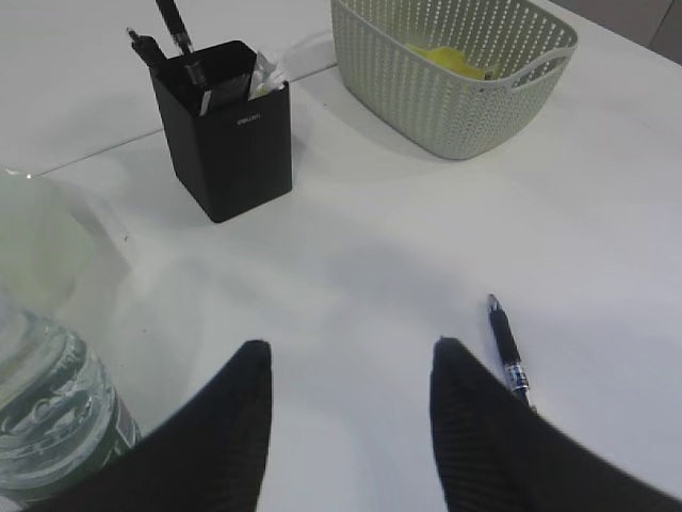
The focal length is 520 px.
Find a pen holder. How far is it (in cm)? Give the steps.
Pixel: (230, 152)
Endpoints: (210, 48), (252, 207)
Apparent size = sqrt((252 - 210)^2 + (207 - 48)^2) = 164 px
Physical size: about 12.5 cm
Distance from the camera = focal length * physical size / apparent size = 520 * 12.5 / 164 = 39.6 cm
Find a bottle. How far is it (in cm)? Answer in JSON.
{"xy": [67, 424], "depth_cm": 20.4}
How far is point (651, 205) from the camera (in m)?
0.459
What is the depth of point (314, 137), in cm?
50.2
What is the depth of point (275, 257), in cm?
40.1
